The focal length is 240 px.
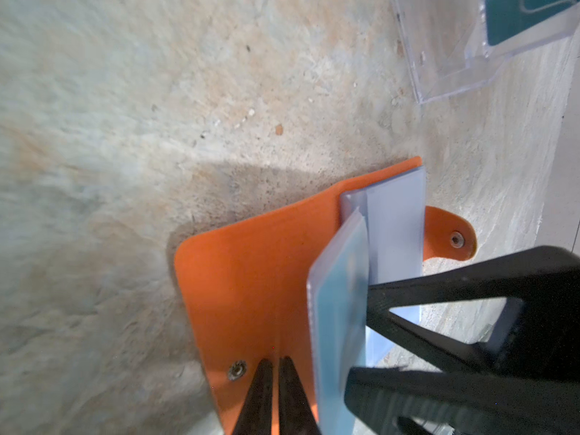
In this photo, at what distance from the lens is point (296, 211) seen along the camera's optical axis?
0.096 meters

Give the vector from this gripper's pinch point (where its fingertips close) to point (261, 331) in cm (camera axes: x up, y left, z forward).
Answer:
(1.5, 0.5, 0.0)

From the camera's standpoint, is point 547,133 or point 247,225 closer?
point 247,225

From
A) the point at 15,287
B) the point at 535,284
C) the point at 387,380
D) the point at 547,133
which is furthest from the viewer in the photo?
the point at 547,133

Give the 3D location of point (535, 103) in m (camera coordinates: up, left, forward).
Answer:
(0.128, -0.296, 0.324)

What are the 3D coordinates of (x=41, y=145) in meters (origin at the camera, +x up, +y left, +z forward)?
(0.015, 0.055, 0.051)

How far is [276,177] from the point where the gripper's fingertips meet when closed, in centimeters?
7.0

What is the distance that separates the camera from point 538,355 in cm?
9.8

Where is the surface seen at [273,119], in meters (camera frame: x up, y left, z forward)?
(0.032, 0.006, 0.088)

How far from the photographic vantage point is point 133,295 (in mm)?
66

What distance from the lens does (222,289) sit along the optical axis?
8.0 cm

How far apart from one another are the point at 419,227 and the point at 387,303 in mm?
53

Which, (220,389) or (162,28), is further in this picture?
(220,389)

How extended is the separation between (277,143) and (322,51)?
0.040m

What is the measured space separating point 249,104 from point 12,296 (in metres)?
0.078

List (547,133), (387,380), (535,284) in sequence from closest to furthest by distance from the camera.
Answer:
(387,380) < (535,284) < (547,133)

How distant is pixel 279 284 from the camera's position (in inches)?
3.70

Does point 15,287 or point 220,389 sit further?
point 220,389

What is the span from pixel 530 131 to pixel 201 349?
43.9cm

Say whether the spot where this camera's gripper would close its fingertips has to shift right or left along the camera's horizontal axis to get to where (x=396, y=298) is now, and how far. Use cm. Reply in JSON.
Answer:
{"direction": "right", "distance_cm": 5.2}

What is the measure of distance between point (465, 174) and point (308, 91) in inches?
7.20

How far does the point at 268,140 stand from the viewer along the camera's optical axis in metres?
0.088

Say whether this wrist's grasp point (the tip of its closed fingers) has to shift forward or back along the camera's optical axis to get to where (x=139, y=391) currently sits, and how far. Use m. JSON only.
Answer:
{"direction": "back", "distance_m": 0.021}

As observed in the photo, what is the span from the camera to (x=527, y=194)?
386 millimetres

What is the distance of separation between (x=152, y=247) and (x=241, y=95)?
0.052 meters

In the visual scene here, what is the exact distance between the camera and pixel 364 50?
11.4 cm

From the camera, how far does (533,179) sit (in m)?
0.392
